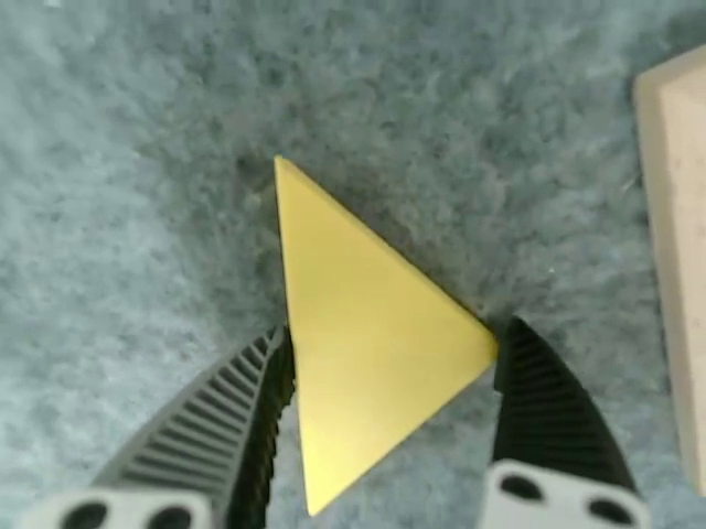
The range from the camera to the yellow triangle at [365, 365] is 11.4 centimeters.
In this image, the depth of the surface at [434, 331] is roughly 11.1 centimeters.
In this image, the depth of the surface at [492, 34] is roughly 9.1 centimeters.
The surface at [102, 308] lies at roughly 10.8 centimeters from the camera.
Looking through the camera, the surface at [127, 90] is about 9.5 centimeters away.
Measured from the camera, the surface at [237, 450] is 8.5 centimeters away.
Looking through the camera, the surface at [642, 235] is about 10.7 centimeters away.
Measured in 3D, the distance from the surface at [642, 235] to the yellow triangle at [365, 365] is 6.6 centimeters.
